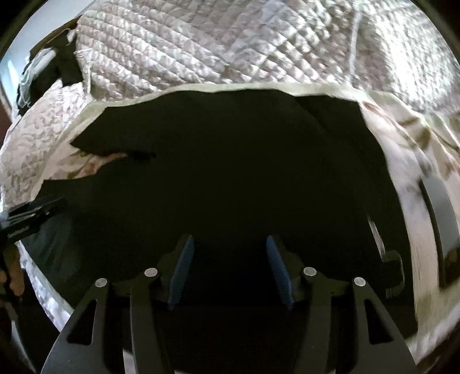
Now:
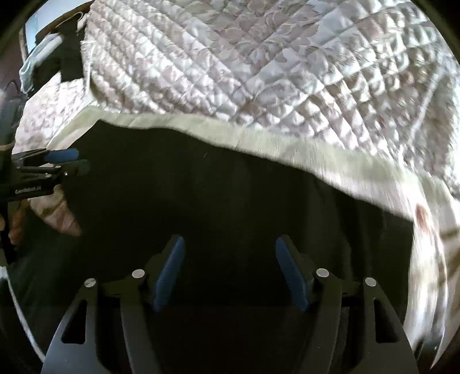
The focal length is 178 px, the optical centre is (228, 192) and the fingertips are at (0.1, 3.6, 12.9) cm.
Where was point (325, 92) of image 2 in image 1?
[277, 51]
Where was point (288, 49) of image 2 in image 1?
[247, 29]
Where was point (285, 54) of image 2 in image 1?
[245, 32]
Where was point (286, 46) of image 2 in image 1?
[245, 28]
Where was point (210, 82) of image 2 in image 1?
[197, 61]
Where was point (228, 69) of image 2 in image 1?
[208, 50]
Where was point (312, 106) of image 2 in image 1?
[270, 62]
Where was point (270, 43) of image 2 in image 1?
[234, 28]
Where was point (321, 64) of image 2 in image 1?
[269, 33]
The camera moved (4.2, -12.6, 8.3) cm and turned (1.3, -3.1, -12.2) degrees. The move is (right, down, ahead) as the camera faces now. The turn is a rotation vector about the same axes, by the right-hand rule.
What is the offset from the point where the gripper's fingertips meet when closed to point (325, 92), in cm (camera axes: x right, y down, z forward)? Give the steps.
Match in image 1: (277, 51)
Lens distortion: too large to triangulate
Estimated depth ≈ 20.9 cm
Right of the camera ≈ 14.8 cm
Down from the camera ≈ -15.3 cm
Offset = (right, down, depth) − fingertips = (14.8, -15.3, 20.9) − (0.1, 3.6, 12.9) = (14.7, -18.9, 8.0) cm
Would the fingertips close on that exact spot? no
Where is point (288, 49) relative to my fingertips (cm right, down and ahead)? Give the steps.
Match in image 1: (247, 29)
Lens distortion: too large to triangulate
Estimated depth ≈ 17.8 cm
Right of the camera ≈ 8.5 cm
Down from the camera ≈ -20.3 cm
Offset = (right, down, depth) − fingertips = (8.5, -20.3, 17.8) − (0.1, 3.6, 12.9) = (8.4, -23.9, 4.9) cm
Would the fingertips close on that exact spot? no
